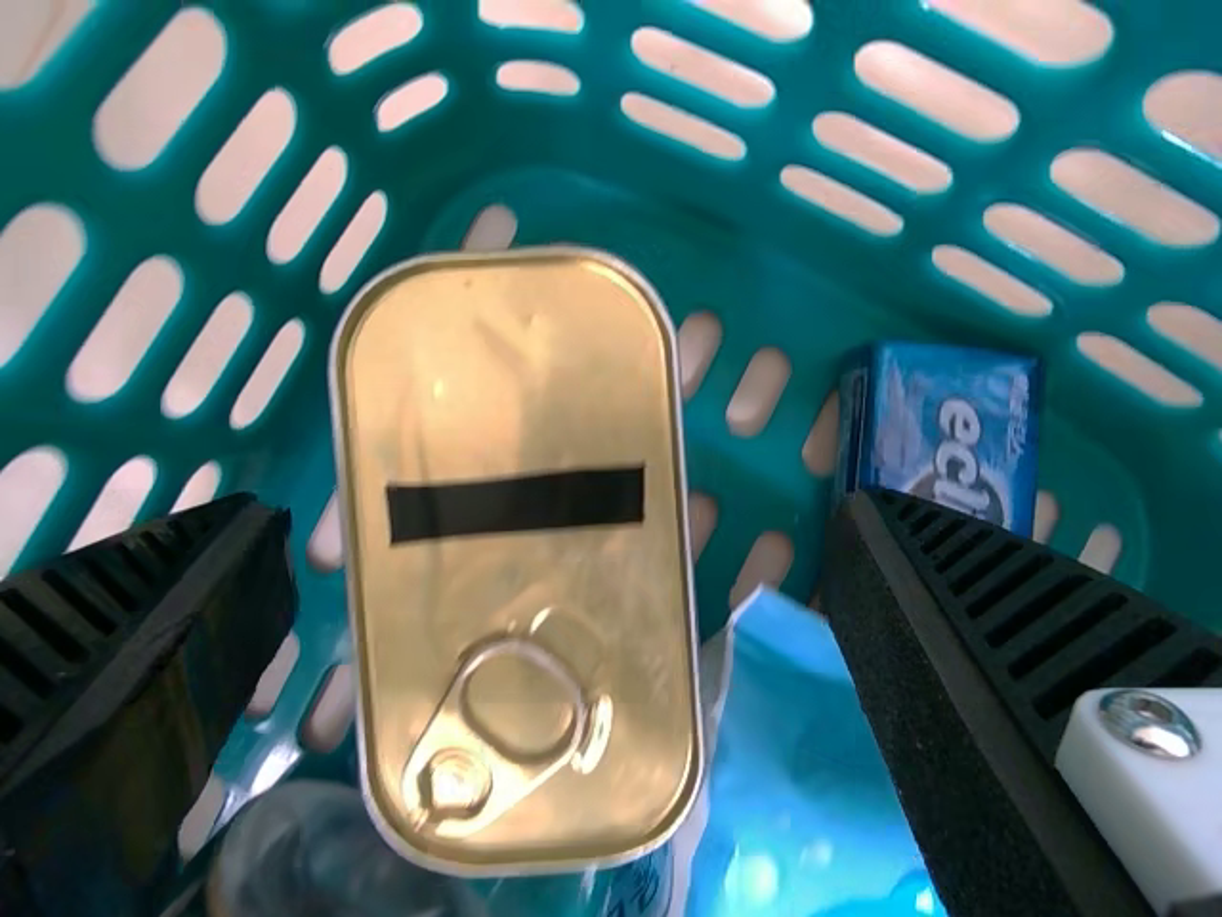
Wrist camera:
In the real world, how long is the gold tin?
Answer: approx. 0.102 m
I'm curious how wide the gold tin is.
Answer: approx. 0.056 m
